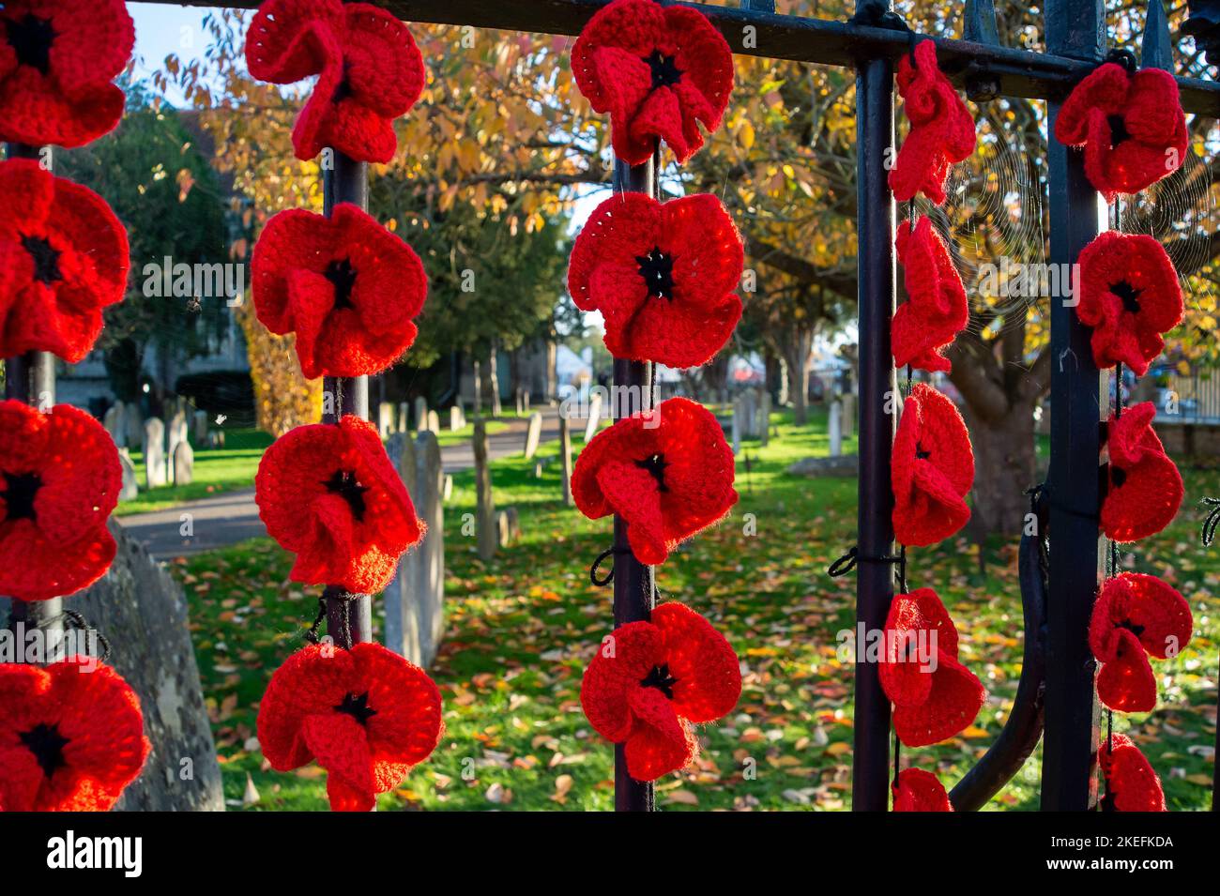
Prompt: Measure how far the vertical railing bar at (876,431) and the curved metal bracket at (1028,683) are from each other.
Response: 20.8 centimetres

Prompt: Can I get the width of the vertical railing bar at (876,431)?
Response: 1.8 centimetres

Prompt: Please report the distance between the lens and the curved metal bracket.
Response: 77.8 centimetres

